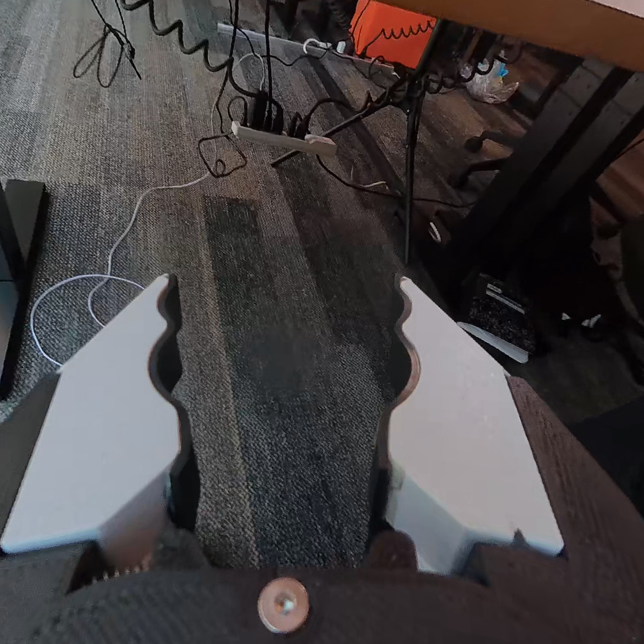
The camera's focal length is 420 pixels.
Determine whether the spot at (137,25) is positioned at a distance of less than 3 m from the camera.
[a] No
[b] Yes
[b]
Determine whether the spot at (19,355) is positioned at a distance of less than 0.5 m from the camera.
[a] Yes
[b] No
[b]
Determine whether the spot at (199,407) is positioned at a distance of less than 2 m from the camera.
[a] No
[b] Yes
[b]
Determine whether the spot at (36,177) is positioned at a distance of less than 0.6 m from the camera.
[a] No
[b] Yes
[a]
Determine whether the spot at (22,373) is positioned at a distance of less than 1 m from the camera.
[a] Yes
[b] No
[a]
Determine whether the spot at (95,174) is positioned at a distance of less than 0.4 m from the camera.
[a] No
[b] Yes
[a]
